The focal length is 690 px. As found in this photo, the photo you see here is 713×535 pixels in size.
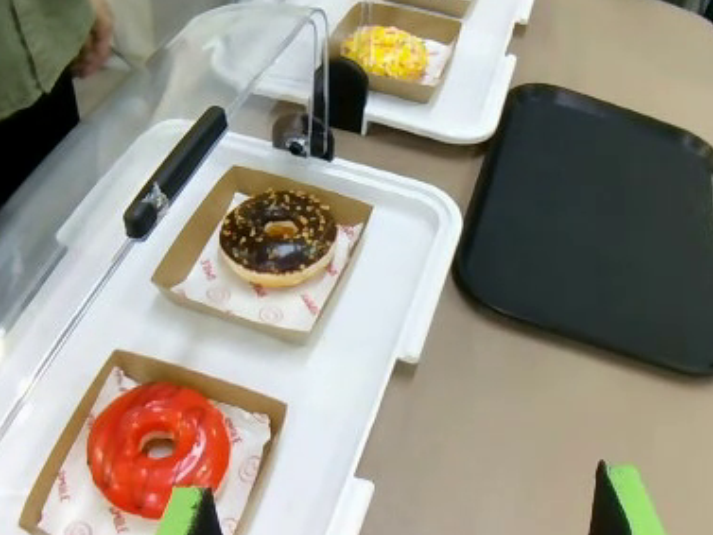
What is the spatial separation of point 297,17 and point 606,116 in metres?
0.409

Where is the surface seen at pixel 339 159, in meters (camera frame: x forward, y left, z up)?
(0.612, 0.015, 0.097)

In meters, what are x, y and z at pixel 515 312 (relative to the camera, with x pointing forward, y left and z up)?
(0.540, -0.128, -0.036)

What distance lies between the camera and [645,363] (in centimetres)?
52.5

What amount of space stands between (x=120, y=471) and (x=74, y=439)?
56 millimetres

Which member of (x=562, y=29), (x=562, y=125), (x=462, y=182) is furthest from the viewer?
(x=562, y=29)

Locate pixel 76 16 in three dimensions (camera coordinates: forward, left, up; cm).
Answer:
(69.6, 31.5, 28.6)

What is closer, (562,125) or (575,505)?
(575,505)

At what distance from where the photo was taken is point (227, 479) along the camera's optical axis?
1.362 feet

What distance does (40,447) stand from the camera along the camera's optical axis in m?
0.430

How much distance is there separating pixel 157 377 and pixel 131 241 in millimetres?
168

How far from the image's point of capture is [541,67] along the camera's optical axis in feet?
2.607

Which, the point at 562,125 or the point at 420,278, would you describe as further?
the point at 562,125

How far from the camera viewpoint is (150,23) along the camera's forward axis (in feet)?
4.446

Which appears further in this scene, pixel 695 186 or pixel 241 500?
pixel 695 186

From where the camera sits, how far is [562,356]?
20.67 inches

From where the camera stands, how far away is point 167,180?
0.322 meters

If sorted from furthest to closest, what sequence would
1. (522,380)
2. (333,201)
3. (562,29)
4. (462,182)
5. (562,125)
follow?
(562,29), (562,125), (462,182), (333,201), (522,380)

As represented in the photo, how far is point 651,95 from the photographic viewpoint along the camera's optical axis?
2.574ft

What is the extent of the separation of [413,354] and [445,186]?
21.0cm

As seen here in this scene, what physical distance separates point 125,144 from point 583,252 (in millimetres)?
407

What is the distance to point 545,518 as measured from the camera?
435mm

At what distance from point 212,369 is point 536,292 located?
27.2cm
